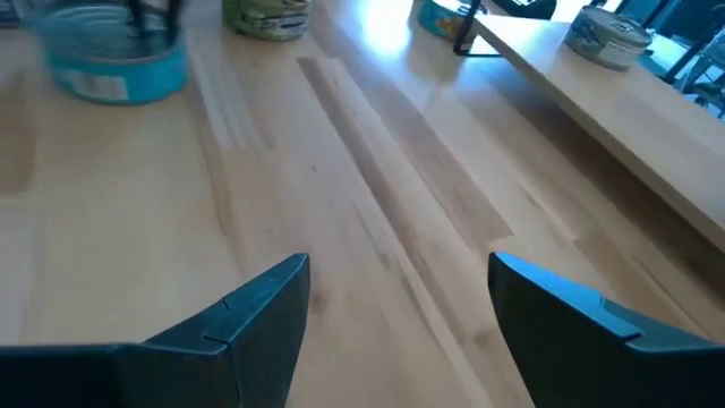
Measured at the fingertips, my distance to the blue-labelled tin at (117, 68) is 0.227 m.
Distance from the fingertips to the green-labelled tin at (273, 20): 0.307 m.
